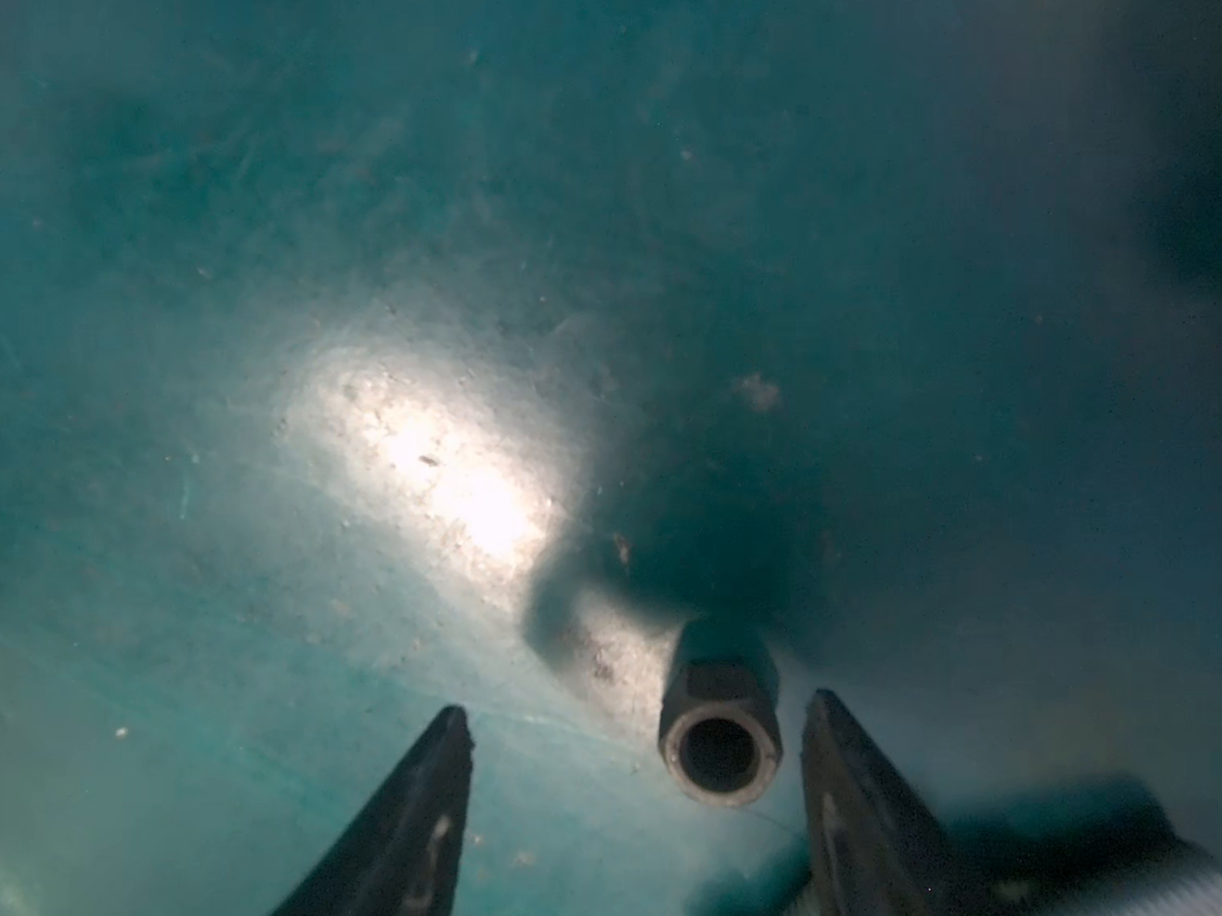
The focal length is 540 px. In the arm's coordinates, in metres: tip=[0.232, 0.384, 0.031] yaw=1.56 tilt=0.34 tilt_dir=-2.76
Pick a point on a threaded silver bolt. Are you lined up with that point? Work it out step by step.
Threaded silver bolt: at (1149, 899)
Going straight down, the gripper lands at: (626, 688)
Error right in the picture ≈ 0.092 m
Error up in the picture ≈ -0.022 m
Picture right, in the arm's axes = (cos(yaw), sin(yaw)) = (cos(1.56), sin(1.56)) = (0.011, 1.000)
Picture up, in the arm's axes = (-sin(yaw), cos(yaw)) = (-1.000, 0.011)
Move = error right × picture right + error up × picture up = 0.092 × (0.011, 1.000) + (-0.022) × (-1.000, 0.011) = (0.023, 0.092) m
Goal = tip + move = (0.232, 0.384) + (0.023, 0.092) = (0.255, 0.476) m
Distance to move = √(0.023² + 0.092²) = 0.095 m
Lined up (within 0.02 m)? 0.095 ≥ 0.02, so no
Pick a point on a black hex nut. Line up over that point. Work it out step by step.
Black hex nut: at (720, 732)
Going straight down, the gripper lands at: (626, 688)
Error right in the picture ≈ 0.019 m
Error up in the picture ≈ -0.002 m
Picture right, in the arm's axes = (cos(yaw), sin(yaw)) = (cos(1.56), sin(1.56)) = (0.011, 1.000)
Picture up, in the arm's axes = (-sin(yaw), cos(yaw)) = (-1.000, 0.011)
Move = error right × picture right + error up × picture up = 0.019 × (0.011, 1.000) + (-0.002) × (-1.000, 0.011) = (0.002, 0.019) m
Goal = tip + move = (0.232, 0.384) + (0.002, 0.019) = (0.234, 0.403) m
Distance to move = √(0.002² + 0.019²) = 0.019 m
Lined up before moving (within 0.02 m)? 0.019 < 0.02, so yes
